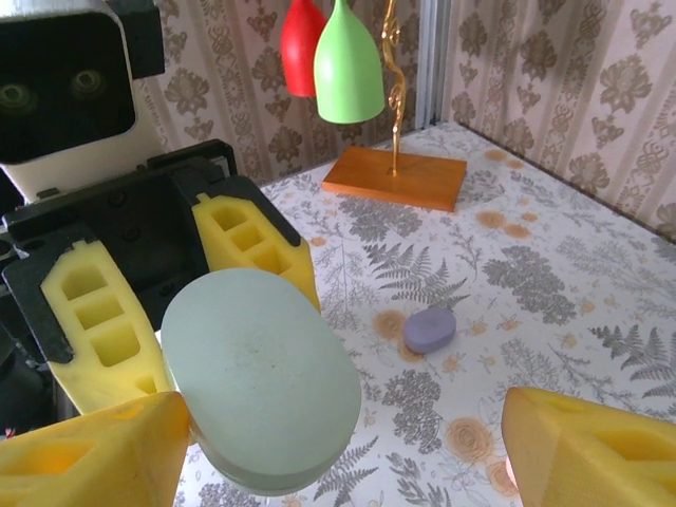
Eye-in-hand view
breadth of the pale green case (inches) ... 1.5
longest extent of the pale green case (inches) ... 2.3
